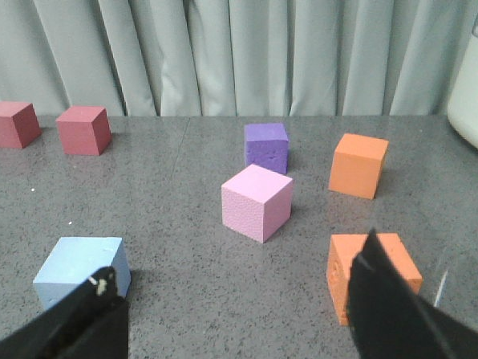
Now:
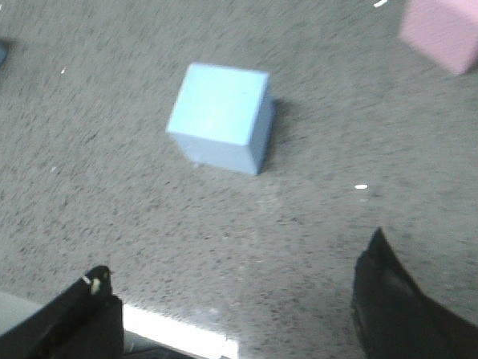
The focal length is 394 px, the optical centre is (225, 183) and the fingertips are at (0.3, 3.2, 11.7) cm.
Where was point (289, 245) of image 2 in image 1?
out of view
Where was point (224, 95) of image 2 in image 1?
[87, 253]
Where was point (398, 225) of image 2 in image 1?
[231, 346]
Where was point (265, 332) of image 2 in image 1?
out of view
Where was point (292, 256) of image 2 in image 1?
out of view
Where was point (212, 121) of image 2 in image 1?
[73, 271]
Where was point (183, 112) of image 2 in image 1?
[49, 268]
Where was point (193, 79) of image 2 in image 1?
[61, 246]
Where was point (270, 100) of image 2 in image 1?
[128, 268]
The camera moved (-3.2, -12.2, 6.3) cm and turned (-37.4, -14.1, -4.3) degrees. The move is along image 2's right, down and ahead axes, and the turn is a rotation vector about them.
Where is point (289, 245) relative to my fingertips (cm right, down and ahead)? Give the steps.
In image 1: out of view, so can't triangulate
Depth by eye ≈ 29.8 cm
Right of the camera = (x - centre x) · depth / focal length = (289 - 225) · 29.8 / 394 = 4.8 cm
Down from the camera = (y - centre y) · depth / focal length = (245 - 183) · 29.8 / 394 = 4.7 cm
From the fingertips = (right, down, depth) - fingertips = (4.8, 4.7, 29.8) - (0.3, 3.2, 11.7) = (4.5, 1.5, 18.1) cm
Between the fingers? no
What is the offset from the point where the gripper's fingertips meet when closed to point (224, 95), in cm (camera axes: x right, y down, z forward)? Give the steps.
In image 1: (87, 253)
Lens distortion: small
Without the rotation = (87, 253) rotated by (37.4, 14.1, 4.3) degrees = (188, -26)
Disparity in y = -26 - 95 = -121 px
Pixels from centre = -26 - 183 = -209 px
Depth = (focal length · move down - pixels from centre · move ahead) / disparity = (394 · (-12.2) - (-209) · 6.3) / (-121) = (-4806.8 - (-1316.7)) / (-121) = -3490.1 / (-121) = 28.8 cm
Right of the camera = (x - centre x) · depth / focal length = (224 - 225) · 28.8 / 394 = -0.1 cm
Down from the camera = (y - centre y) · depth / focal length = (95 - 183) · 28.8 / 394 = -6.4 cm
From the fingertips = (right, down, depth) - fingertips = (-0.1, -6.4, 28.8) - (0.3, 3.2, 11.7) = (-0.4, -9.6, 17.1) cm
Between the fingers? no
